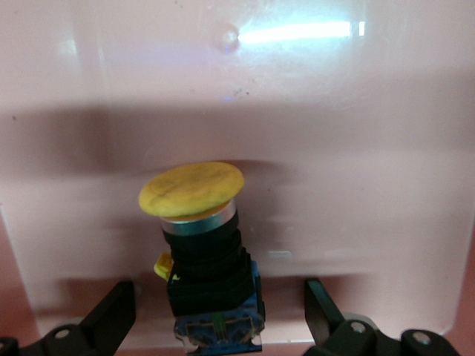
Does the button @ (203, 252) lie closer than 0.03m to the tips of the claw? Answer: No.
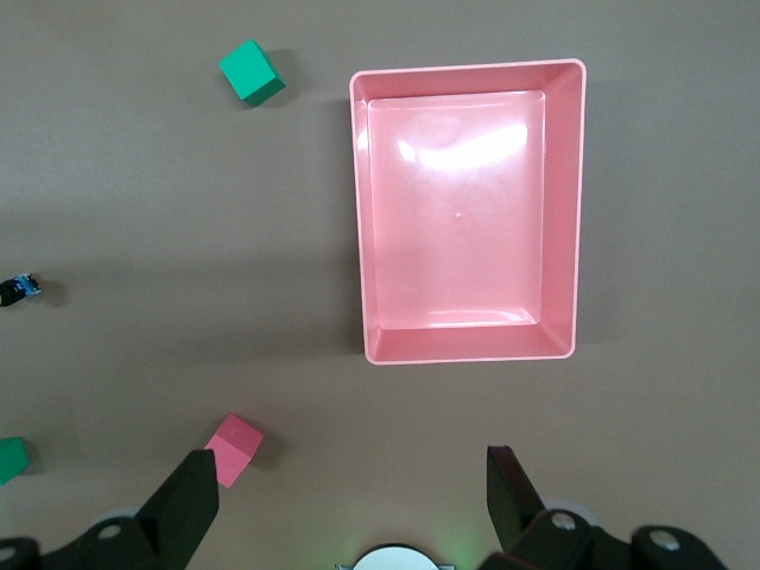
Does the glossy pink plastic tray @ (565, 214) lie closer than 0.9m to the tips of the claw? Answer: Yes.
